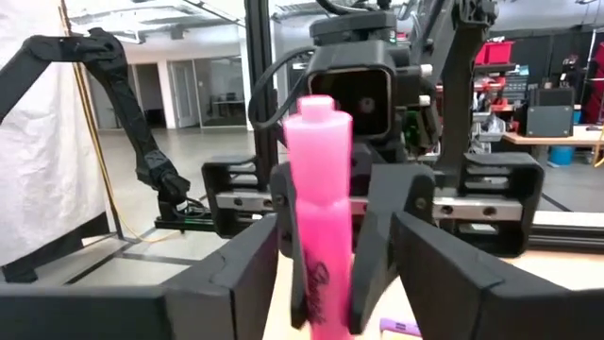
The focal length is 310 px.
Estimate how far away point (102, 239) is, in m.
2.472
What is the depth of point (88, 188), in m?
2.291
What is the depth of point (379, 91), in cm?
16.3
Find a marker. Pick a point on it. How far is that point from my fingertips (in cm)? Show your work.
Where the fingertips would meet: pixel (333, 223), depth ≈ 10.9 cm
Marker: pixel (319, 127), depth ≈ 7.6 cm
Forward = object depth − fingertip depth = 7.6 − 10.9 = -3.3 cm
Right of the fingertips ≈ -0.7 cm
Down from the fingertips ≈ -2.9 cm
Distance = √(forward² + right² + down²) = √((-3.3)² + (-0.7)² + (-2.9)²) = 4.4 cm
